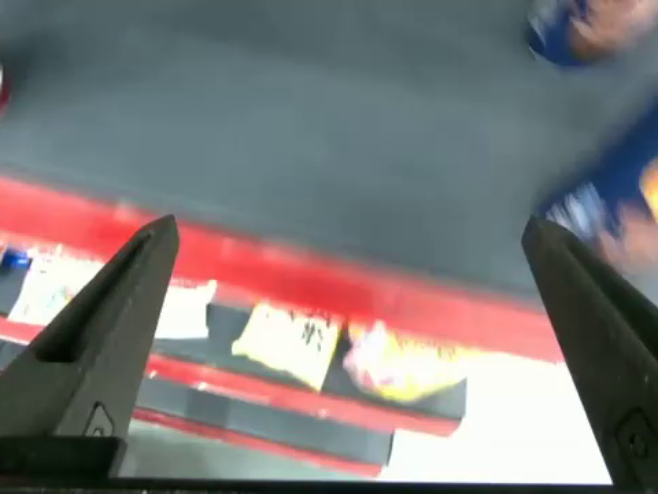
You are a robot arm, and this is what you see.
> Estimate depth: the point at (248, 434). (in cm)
91.5cm
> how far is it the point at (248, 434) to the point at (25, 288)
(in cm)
52.1cm
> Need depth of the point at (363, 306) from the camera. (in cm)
23.7cm
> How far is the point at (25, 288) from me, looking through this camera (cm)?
58.4cm
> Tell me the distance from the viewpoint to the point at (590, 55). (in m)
0.318m
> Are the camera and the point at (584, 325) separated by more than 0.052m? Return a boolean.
true
